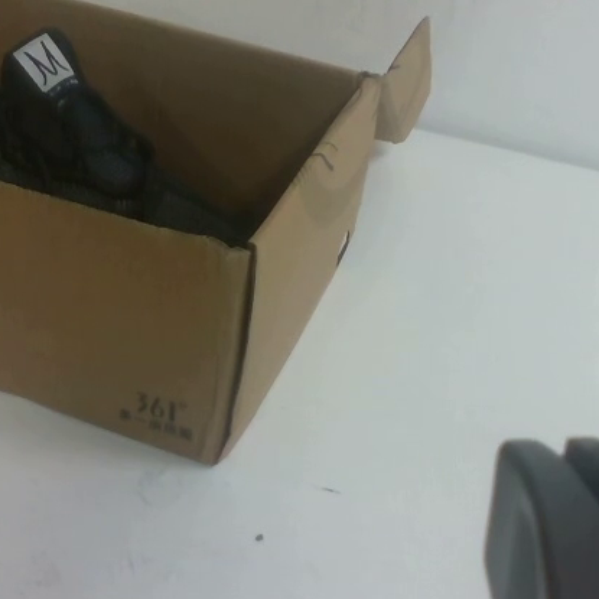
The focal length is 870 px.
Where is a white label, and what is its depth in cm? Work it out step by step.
Location: (39, 58)
Edge pixels: (30, 42), (58, 84)
Size in the image = √((58 − 30)² + (84 − 42)²) = 50 px
Actual size ≈ 2.7 cm
Distance from the camera = focal length × actual size ÷ size in the image = 870 × 2.7 ÷ 50 = 47.0 cm
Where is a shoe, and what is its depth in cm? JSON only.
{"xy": [42, 133], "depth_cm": 48.8}
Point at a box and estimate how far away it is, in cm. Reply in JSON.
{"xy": [155, 335], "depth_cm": 36.3}
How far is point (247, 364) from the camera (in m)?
0.371
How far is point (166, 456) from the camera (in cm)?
40.8
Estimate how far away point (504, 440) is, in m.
0.443
